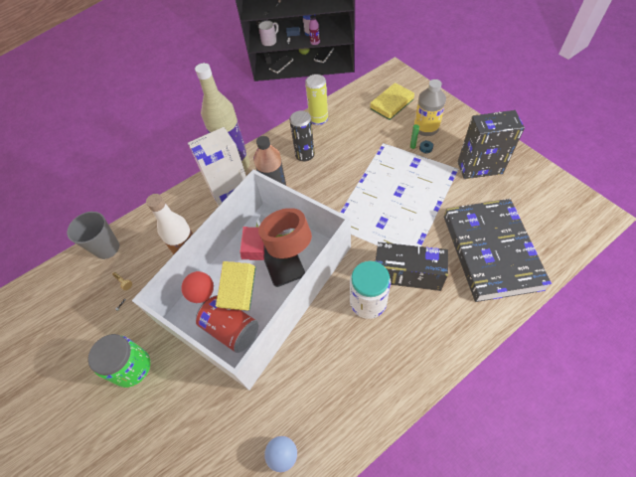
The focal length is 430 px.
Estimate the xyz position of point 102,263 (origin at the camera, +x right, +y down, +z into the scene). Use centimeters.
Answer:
(-51.0, 6.0, 100.7)

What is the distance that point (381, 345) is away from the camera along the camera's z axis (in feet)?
2.827

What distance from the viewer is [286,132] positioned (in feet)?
3.911

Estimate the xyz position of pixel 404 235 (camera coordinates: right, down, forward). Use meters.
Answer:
(0.203, -0.008, 0.993)

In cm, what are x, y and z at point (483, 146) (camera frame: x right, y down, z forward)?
(37.7, -20.9, 96.8)

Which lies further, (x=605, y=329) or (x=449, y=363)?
(x=605, y=329)

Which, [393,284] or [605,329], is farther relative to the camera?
[605,329]

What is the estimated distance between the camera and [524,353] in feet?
5.302

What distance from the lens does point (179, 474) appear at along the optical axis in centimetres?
76.4

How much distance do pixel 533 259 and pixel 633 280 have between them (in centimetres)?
118.8

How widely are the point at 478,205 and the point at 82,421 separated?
37.21 inches

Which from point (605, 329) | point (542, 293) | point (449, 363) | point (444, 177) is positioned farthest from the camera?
point (605, 329)

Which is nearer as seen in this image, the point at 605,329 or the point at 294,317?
the point at 294,317

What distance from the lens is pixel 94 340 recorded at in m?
0.908

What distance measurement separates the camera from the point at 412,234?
99.3 cm

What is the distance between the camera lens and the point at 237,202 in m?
0.960

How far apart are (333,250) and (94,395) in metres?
0.558

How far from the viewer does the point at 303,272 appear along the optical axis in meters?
0.947

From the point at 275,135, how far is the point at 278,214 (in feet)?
1.239

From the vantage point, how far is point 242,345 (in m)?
0.842

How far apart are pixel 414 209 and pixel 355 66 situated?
1.813m

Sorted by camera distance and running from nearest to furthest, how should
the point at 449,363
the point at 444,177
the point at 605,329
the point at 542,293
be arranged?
1. the point at 449,363
2. the point at 542,293
3. the point at 444,177
4. the point at 605,329

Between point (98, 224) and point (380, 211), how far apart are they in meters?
0.668
